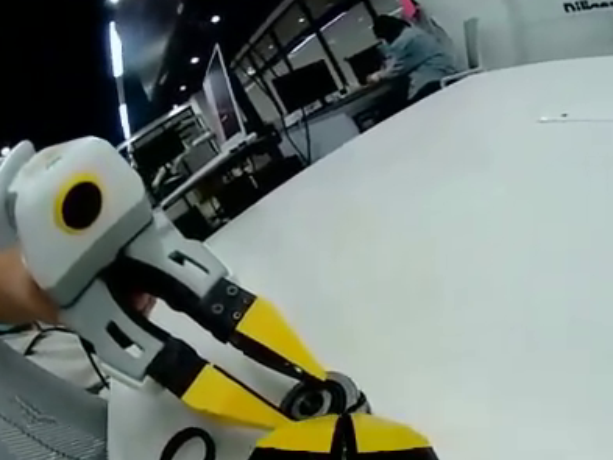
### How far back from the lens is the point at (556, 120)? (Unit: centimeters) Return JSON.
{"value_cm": 30.6}

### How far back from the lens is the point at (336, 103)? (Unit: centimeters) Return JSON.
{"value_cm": 215.4}

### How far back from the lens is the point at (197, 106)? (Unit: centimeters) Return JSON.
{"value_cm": 466.7}

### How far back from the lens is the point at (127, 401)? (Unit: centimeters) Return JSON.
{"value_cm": 24.5}

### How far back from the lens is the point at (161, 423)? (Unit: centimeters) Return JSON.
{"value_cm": 19.6}

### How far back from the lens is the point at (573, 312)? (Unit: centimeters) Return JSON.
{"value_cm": 11.3}

